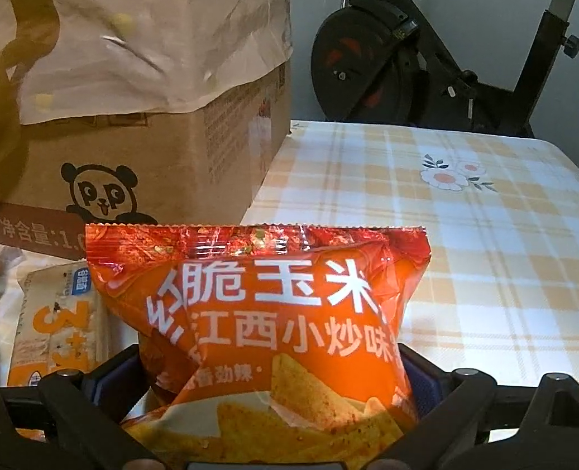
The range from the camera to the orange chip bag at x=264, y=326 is 0.09m.
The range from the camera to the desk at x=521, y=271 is 0.21m.
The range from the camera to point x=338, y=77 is 1.32m.
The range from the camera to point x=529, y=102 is 0.84m.
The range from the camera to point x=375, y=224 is 0.25m.
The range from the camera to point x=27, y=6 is 0.13m.
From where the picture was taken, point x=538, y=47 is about 0.75m away.
